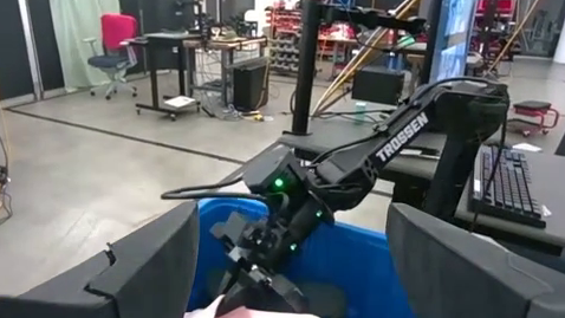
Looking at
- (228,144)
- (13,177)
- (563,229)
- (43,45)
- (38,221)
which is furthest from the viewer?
(43,45)

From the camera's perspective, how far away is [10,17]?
13.568ft

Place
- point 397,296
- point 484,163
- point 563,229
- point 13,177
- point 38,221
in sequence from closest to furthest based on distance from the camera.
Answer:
point 397,296 < point 563,229 < point 484,163 < point 38,221 < point 13,177

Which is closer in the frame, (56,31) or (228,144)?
(228,144)

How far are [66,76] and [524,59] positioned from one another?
6049 millimetres

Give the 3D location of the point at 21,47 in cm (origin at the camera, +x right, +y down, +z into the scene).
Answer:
(-311.2, -132.6, 433.0)

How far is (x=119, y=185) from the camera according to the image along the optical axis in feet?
9.262

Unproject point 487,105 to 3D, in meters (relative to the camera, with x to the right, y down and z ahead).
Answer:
(0.291, -0.076, 0.558)

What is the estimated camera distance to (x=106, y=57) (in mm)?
4698

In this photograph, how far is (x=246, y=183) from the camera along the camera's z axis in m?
0.496

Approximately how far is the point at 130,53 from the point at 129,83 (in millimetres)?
766

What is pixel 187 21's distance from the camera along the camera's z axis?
4358 millimetres

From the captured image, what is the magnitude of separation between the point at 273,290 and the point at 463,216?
57.4 cm

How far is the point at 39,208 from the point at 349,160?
8.554ft

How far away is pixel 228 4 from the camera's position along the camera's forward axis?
17.629 feet

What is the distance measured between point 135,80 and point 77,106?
1.008 meters

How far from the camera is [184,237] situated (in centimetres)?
8.8

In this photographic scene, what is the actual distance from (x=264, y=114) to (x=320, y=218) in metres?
4.072

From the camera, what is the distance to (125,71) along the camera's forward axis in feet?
17.042

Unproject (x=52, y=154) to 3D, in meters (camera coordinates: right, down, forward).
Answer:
(-2.043, -0.041, 3.267)

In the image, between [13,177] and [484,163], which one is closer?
[484,163]

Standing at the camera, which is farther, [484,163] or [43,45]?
[43,45]

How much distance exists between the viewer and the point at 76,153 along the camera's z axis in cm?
331.7
